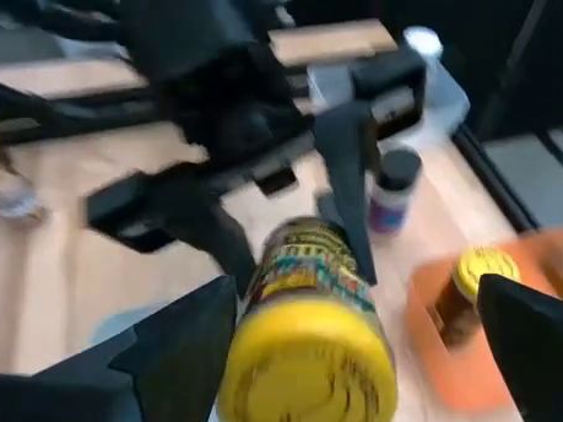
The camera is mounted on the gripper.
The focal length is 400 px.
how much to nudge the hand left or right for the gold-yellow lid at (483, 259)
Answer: 12.1 cm to the right
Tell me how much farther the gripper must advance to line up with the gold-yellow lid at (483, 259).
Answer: Approx. 18.9 cm
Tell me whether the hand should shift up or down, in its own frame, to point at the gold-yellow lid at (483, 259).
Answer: Down
